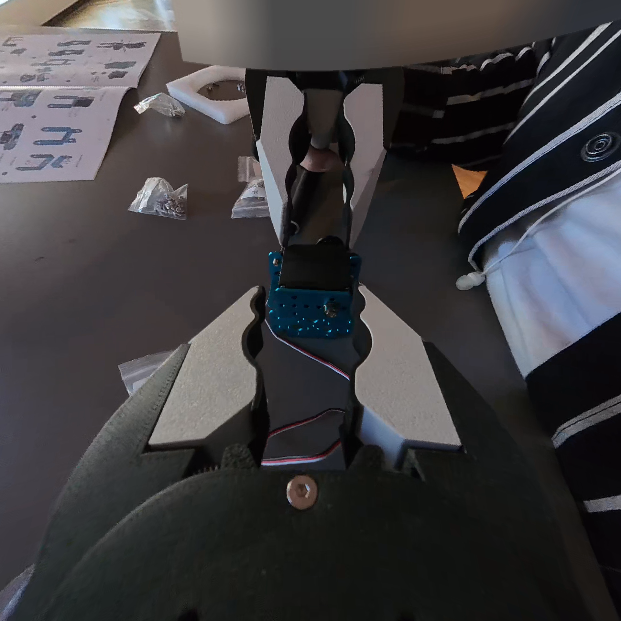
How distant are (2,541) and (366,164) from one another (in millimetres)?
286

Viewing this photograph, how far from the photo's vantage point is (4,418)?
16.3 centimetres

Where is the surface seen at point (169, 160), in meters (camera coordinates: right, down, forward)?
(-0.158, -0.169, 0.294)

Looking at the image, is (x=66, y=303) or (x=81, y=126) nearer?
(x=66, y=303)

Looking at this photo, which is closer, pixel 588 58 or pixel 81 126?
pixel 588 58

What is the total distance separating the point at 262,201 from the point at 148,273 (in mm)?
123

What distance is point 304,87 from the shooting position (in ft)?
0.566

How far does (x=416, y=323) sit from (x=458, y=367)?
0.136ft

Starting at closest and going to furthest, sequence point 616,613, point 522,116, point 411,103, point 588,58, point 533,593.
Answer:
point 533,593 < point 616,613 < point 588,58 < point 522,116 < point 411,103

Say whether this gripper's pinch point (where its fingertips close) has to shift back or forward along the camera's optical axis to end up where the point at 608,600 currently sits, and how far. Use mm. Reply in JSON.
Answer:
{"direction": "back", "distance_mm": 23}

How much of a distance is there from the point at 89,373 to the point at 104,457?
0.518 ft

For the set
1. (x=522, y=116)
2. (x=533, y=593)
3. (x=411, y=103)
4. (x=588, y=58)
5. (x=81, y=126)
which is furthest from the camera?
(x=81, y=126)

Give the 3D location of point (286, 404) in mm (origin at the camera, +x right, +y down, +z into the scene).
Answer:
(-16, 62, 171)

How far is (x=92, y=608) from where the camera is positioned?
38 mm

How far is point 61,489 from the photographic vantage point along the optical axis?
0.480 ft

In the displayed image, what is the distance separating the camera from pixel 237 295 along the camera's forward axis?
0.211 m

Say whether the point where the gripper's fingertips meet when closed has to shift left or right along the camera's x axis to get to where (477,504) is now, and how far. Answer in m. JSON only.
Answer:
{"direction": "right", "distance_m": 0.034}

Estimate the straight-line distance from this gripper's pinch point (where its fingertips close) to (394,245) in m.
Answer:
0.126

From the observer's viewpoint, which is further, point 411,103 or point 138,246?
point 411,103

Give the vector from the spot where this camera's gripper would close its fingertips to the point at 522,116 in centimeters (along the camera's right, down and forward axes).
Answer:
(15.7, -12.9, 4.0)

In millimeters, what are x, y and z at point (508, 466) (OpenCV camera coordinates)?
(44, 34, 57)

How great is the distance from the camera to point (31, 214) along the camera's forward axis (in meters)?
0.249

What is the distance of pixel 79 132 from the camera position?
30.8cm

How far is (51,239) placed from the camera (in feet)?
0.771

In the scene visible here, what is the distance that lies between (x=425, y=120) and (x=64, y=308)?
14.59 inches

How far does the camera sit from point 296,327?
156 millimetres

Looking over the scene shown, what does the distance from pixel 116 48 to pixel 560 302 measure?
70.0 centimetres
